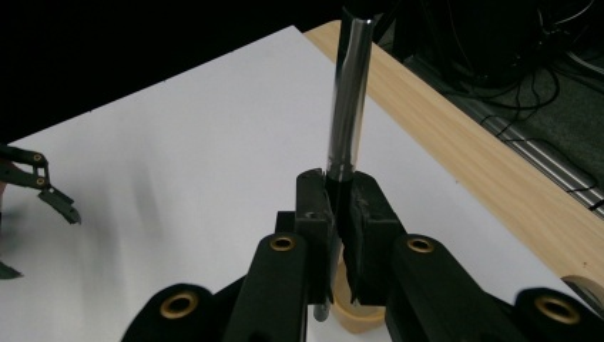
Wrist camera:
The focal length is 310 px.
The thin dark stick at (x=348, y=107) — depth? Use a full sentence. The thin dark stick at (x=348, y=107) has a depth from the camera of 0.083 m.
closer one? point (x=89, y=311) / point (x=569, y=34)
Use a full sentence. Of point (x=569, y=34) and point (x=89, y=311), the one nearer the lens is point (x=89, y=311).
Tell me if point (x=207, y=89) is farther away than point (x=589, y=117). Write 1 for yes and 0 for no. 0
